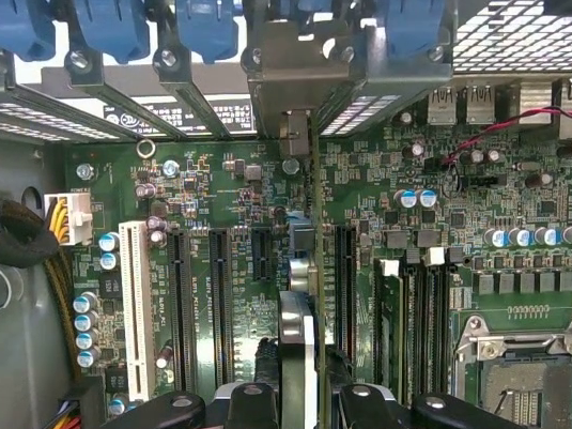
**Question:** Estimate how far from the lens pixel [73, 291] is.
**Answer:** ~8.0 in

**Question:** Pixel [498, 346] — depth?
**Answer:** ~8.4 in

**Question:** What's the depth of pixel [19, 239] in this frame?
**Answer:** ~6.1 in

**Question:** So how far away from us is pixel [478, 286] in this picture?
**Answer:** ~8.4 in

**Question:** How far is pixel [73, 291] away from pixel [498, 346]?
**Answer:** ~8.5 in

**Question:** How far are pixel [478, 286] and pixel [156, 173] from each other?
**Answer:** ~6.7 in

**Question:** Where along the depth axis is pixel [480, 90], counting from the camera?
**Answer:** ~7.5 in

